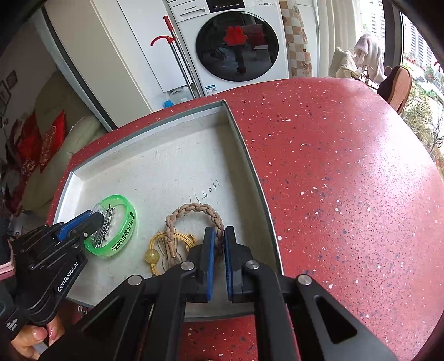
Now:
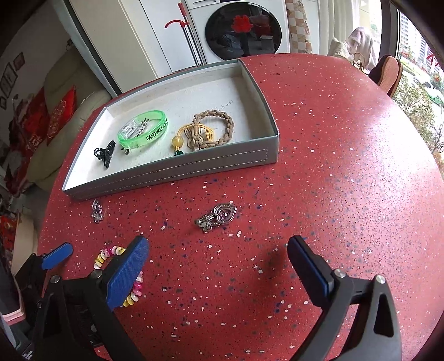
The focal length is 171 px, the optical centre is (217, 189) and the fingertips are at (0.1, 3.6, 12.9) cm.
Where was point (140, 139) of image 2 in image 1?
[104, 250]
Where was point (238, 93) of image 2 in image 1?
[226, 165]
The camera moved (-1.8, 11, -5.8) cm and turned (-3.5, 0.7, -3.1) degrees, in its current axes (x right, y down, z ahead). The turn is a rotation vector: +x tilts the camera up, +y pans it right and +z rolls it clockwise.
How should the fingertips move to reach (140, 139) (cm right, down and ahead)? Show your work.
Same point in image 1: (104, 250)
Lens distortion: too large to triangulate
Depth by eye ~ 18.7 cm
Right of the camera ~ -9.4 cm
Down from the camera ~ -6.2 cm
From the fingertips = (right, down, depth) - fingertips = (-9.4, -6.2, 18.7) - (0.1, 3.6, 12.9) = (-9.5, -9.8, 5.8) cm
Is that point where the fingertips would close? no
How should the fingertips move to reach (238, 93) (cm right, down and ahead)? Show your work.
Same point in image 1: (226, 165)
Lens distortion: too large to triangulate
Depth by eye ~ 22.4 cm
Right of the camera ~ 3.1 cm
Down from the camera ~ -14.3 cm
From the fingertips = (right, down, depth) - fingertips = (3.1, -14.3, 22.4) - (0.1, 3.6, 12.9) = (3.0, -17.9, 9.5) cm
Is that point where the fingertips would close? no
